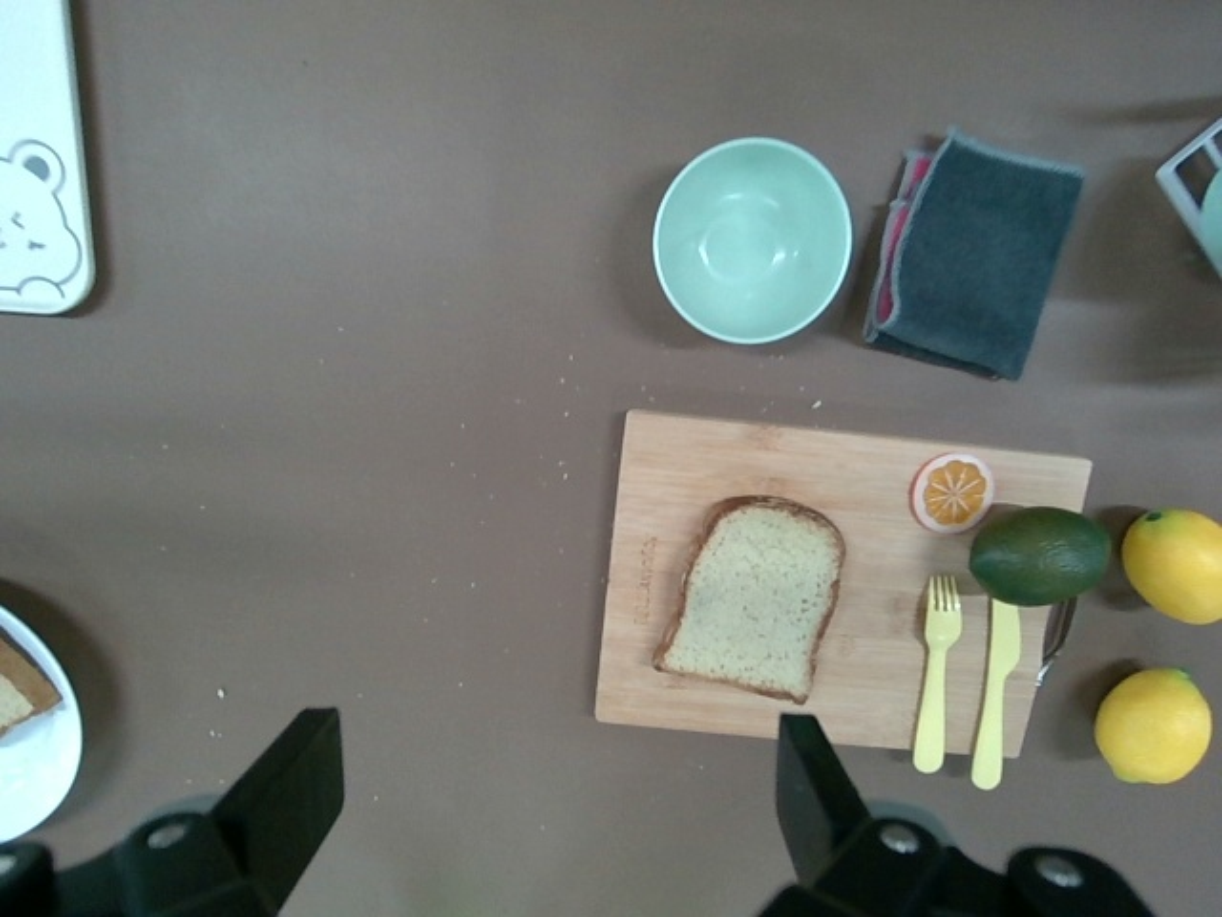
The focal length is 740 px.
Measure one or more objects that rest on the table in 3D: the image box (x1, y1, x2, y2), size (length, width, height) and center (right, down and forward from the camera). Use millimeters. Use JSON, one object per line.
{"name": "dark teal cloth", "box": [865, 132, 1085, 380], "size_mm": [138, 113, 36], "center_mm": [233, -130, 477]}
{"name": "mint green bowl", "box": [653, 138, 852, 344], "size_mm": [119, 115, 51], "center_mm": [86, -136, 470]}
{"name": "yellow lemon", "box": [1094, 669, 1212, 783], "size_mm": [84, 55, 60], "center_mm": [386, 188, 532]}

